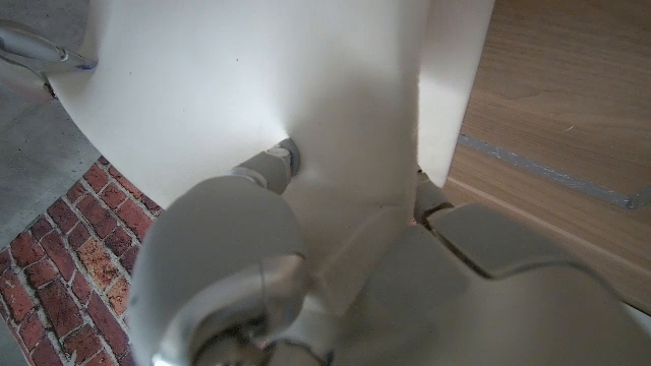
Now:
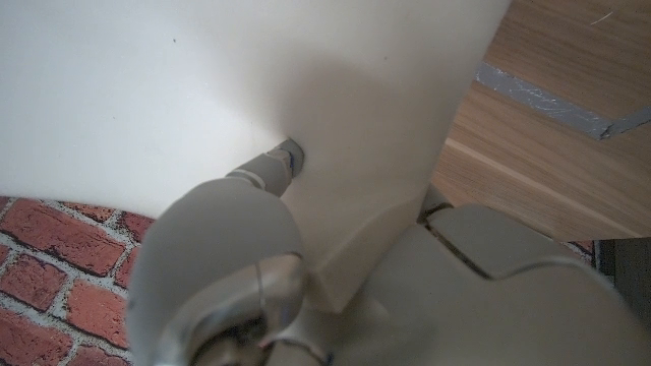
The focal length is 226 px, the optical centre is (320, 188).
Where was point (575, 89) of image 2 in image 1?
[578, 169]
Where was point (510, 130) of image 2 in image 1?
[542, 195]
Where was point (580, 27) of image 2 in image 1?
[556, 132]
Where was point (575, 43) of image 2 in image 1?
[558, 140]
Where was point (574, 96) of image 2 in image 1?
[580, 173]
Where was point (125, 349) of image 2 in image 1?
hidden
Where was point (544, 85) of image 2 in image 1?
[552, 164]
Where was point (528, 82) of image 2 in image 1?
[538, 161]
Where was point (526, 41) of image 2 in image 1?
[523, 137]
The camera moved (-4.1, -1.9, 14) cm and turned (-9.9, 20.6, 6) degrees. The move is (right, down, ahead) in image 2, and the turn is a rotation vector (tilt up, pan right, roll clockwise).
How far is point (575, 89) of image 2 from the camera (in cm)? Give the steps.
In image 1: (578, 169)
Lens distortion: small, but non-square pixels can throw off triangulation
Depth ≈ 19.8 cm
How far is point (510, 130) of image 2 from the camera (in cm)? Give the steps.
In image 1: (542, 195)
Lens distortion: small
Without the rotation = (542, 195) rotated by (9.9, -20.6, -6) degrees = (420, 143)
Shift in x = 420 - 510 = -90 px
Pixels from centre = 420 - 320 = 100 px
Depth = (focal length × move right - pixels from centre × move ahead) / shift = (226 × (-4.1) - 100 × 14) / (-90) = (-926.6 - 1400) / (-90) = -2326.6 / (-90) = 25.9 cm
